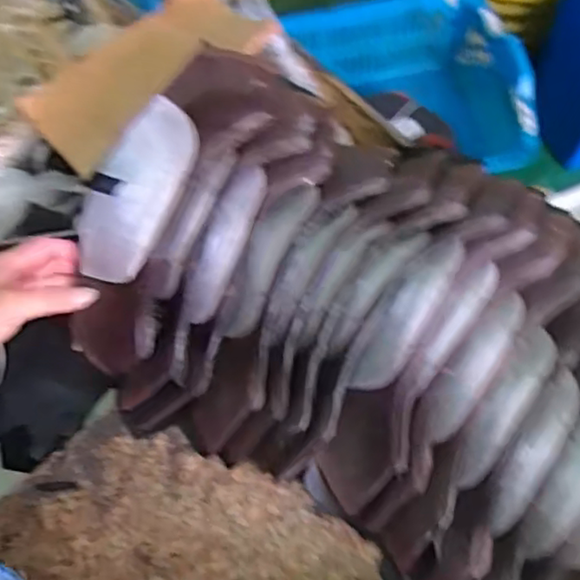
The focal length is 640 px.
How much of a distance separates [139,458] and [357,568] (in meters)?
0.19

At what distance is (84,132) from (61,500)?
310mm

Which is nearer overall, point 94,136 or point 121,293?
point 121,293

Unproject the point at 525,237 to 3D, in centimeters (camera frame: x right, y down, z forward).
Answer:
(19.4, -4.1, 49.9)

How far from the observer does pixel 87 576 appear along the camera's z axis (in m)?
0.49

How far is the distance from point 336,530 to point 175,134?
1.075 feet

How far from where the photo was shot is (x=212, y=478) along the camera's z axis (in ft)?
1.68

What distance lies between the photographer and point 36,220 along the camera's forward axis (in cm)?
61.6

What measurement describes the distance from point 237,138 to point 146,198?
0.274 ft

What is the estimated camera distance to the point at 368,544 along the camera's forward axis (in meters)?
0.48

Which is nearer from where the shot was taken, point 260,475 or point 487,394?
point 487,394

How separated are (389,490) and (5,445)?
0.32 m

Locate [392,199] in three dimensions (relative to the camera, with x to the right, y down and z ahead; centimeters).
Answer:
(8.8, -7.1, 52.4)

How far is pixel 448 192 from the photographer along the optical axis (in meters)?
0.52

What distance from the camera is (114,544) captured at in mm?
497

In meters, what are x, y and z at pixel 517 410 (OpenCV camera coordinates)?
(0.170, 0.091, 0.449)

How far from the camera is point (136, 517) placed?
19.84 inches

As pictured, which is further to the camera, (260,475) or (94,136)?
(94,136)

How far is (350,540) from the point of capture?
1.590ft

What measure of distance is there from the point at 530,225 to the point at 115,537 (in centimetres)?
40.7

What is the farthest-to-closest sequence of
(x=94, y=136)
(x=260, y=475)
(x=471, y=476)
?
(x=94, y=136) > (x=260, y=475) > (x=471, y=476)

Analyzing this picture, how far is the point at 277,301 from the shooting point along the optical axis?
0.50 m

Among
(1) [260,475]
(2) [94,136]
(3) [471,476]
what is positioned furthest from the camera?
(2) [94,136]
